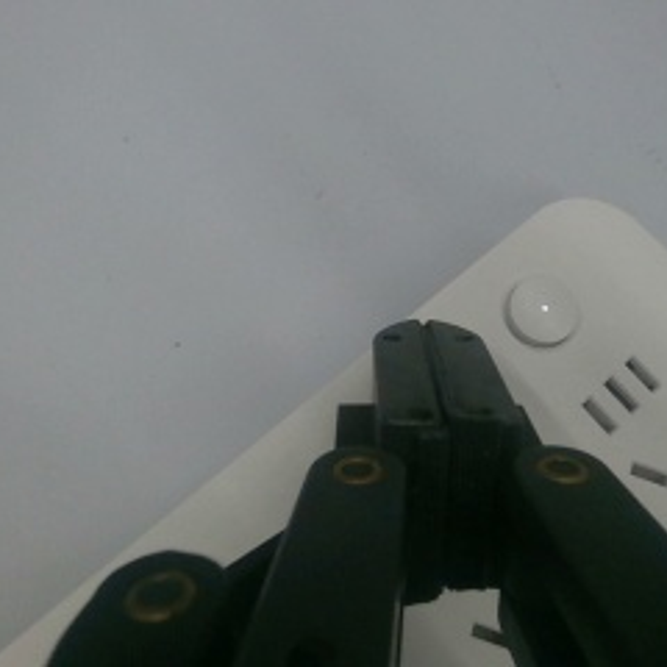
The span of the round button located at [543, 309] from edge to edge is 1.5 cm.
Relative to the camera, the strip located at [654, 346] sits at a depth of 12.7 cm.
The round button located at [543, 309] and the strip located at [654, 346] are 2.5 cm apart.
